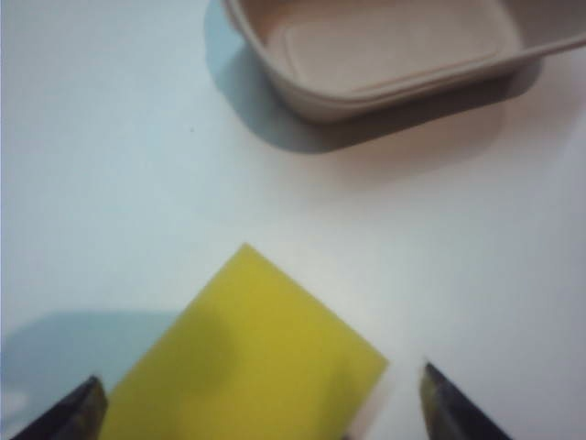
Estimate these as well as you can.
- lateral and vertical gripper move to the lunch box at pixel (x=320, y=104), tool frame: right 17 mm, up 38 mm
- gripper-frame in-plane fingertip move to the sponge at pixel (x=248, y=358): left 9 mm, down 33 mm
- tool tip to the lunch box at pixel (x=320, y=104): 118 mm
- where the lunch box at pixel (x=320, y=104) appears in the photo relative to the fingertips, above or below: above
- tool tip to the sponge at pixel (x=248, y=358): 52 mm
